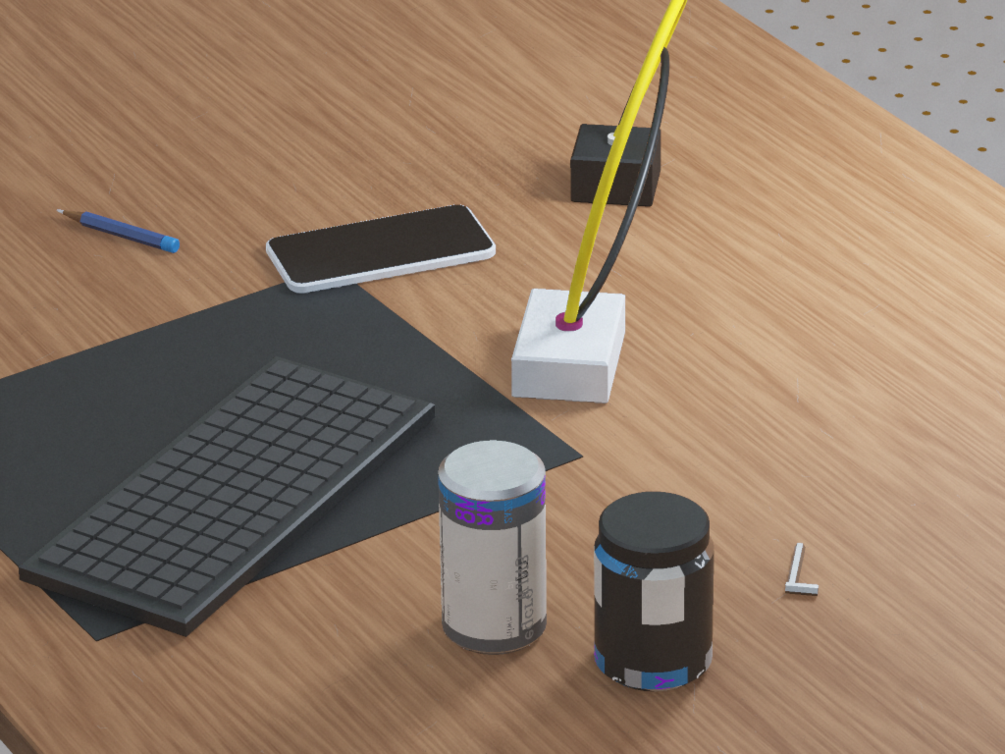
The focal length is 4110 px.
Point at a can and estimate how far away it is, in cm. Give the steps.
Position in the image: (493, 547)
Edges: (491, 441), (493, 654)
Span in pixels = sqrt((493 - 491)^2 + (654 - 441)^2) = 213 px
Real span: about 13.4 cm
Distance = focal length * real span / span in pixels = 4110 * 13.4 / 213 = 258.6 cm
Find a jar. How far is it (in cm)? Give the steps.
Position in the image: (654, 591)
Edges: (654, 491), (654, 690)
Span in pixels = 690 - 491 = 199 px
Real span: about 12.2 cm
Distance = focal length * real span / span in pixels = 4110 * 12.2 / 199 = 252.0 cm
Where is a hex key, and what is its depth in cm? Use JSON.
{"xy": [795, 574], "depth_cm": 263.7}
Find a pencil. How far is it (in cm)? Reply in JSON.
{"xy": [124, 230], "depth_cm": 303.1}
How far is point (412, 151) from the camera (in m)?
3.148
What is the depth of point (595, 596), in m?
2.533
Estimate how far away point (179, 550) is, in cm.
265.1
